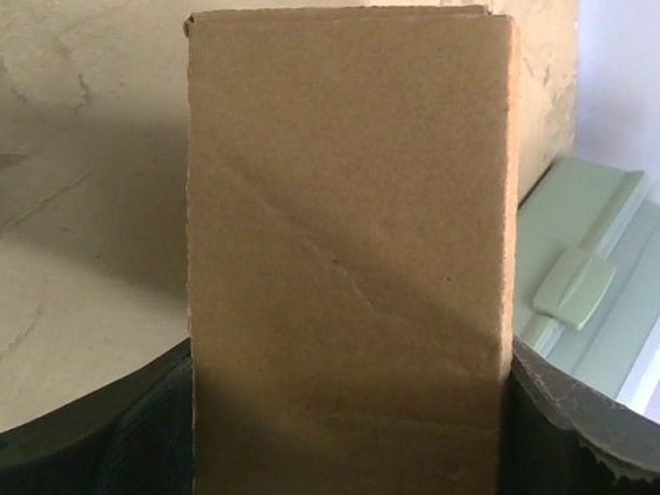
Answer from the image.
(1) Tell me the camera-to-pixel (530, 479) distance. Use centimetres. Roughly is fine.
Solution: 9cm
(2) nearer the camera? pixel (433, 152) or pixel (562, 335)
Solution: Pixel (433, 152)
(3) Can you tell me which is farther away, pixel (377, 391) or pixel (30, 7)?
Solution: Pixel (30, 7)
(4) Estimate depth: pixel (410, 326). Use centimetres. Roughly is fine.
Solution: 10cm
